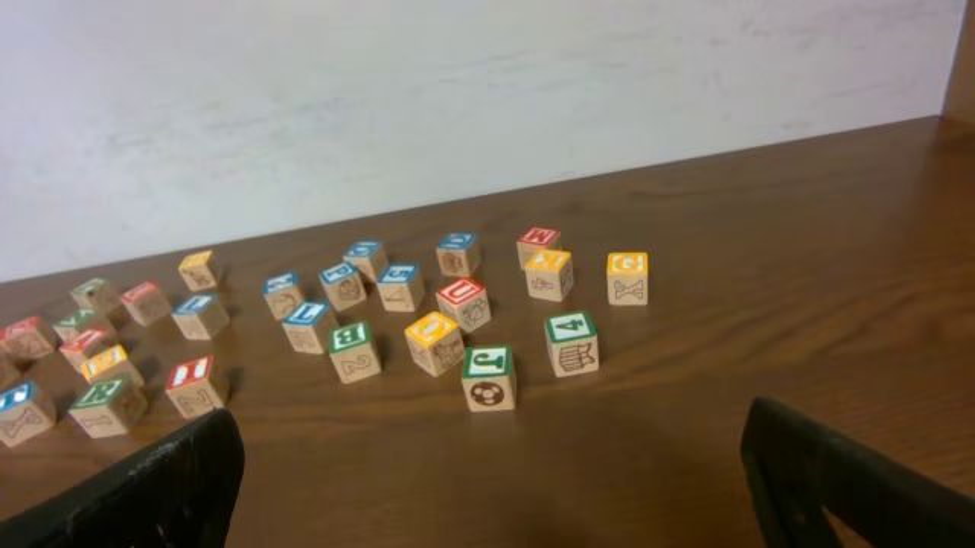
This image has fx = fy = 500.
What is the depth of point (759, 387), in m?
0.299
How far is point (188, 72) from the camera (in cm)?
53.8
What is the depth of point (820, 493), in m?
0.072
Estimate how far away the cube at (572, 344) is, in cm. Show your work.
Physical size ≈ 4.0 cm
Edges: (567, 315), (577, 373)
Apparent size = √((577 - 567)² + (373 - 315)²) = 59 px
Distance from the camera = focal length · physical size / apparent size = 500 · 4.0 / 59 = 33.9 cm
